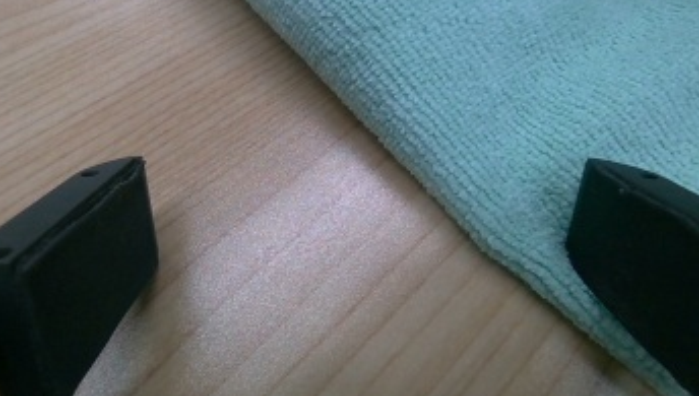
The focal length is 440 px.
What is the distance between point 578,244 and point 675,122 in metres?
0.046

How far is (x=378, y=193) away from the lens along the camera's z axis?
0.104 m

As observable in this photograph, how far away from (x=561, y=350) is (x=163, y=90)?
0.362 feet

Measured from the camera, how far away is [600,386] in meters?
0.091

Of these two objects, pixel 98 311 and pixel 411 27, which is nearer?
pixel 98 311

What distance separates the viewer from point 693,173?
0.330ft

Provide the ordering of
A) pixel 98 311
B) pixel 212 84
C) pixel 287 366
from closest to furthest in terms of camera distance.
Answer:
pixel 98 311
pixel 287 366
pixel 212 84

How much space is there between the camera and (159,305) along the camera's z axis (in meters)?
0.091

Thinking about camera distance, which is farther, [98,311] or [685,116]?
[685,116]

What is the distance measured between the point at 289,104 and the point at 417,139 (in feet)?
0.118

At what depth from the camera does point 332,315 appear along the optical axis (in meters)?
0.093

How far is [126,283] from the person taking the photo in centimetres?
7.4

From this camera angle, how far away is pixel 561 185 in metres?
0.095

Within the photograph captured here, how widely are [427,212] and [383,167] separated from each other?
0.015m

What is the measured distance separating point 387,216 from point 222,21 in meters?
0.072

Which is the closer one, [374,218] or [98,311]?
[98,311]

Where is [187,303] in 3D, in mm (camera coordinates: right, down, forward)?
(-34, 22, 91)

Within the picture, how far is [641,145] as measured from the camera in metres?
0.102

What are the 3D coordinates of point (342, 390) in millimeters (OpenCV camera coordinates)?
(-1, 38, 87)

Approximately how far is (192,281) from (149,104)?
1.87 inches

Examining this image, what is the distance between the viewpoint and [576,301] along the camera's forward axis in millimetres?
88

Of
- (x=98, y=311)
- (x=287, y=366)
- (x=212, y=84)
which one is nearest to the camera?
(x=98, y=311)

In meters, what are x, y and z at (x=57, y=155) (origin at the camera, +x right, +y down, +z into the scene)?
(-0.070, -0.010, 0.102)
